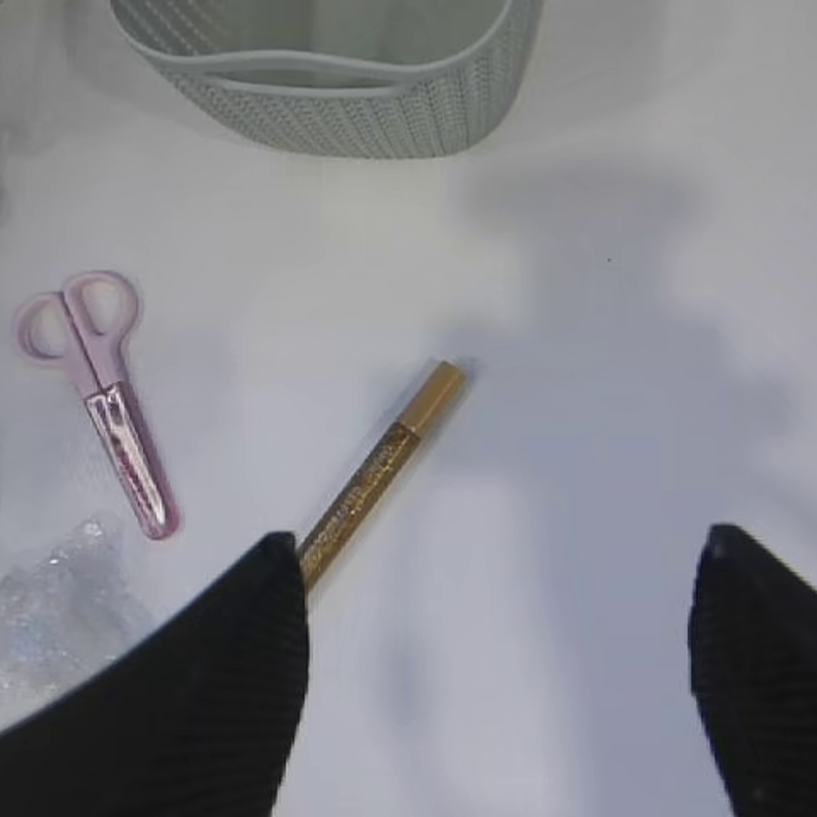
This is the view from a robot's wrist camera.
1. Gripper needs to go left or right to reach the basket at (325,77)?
left
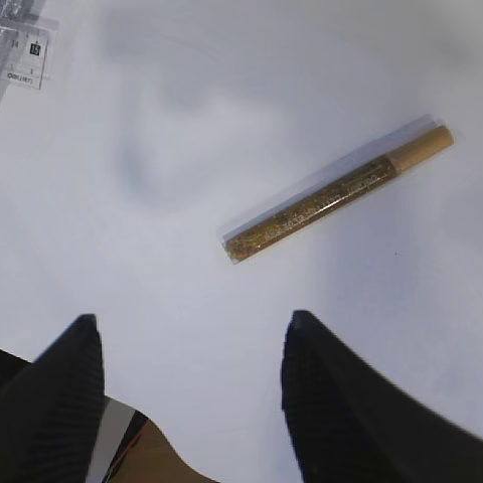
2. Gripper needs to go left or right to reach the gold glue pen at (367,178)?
right
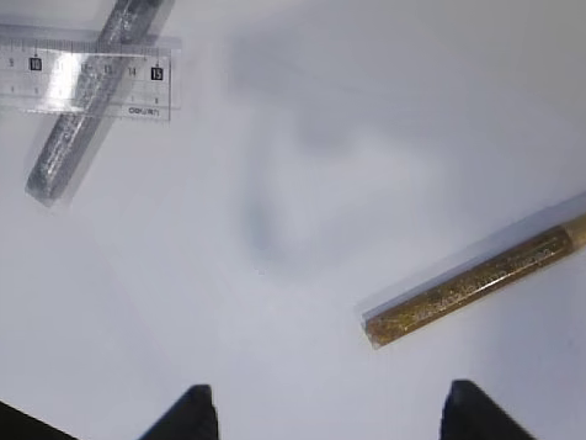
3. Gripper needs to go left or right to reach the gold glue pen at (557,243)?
right
